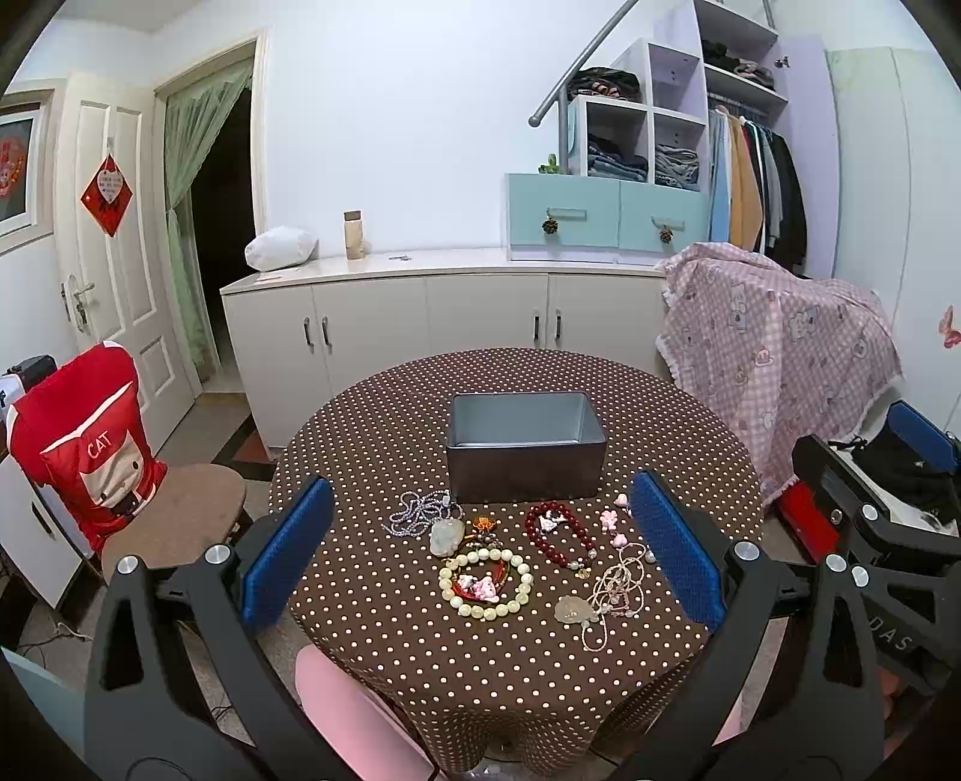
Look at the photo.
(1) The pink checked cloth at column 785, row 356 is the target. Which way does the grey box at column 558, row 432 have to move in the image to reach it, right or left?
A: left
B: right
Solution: B
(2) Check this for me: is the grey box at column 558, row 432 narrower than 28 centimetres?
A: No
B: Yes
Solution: B
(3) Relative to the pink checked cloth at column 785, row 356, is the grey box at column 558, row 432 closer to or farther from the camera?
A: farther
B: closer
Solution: B
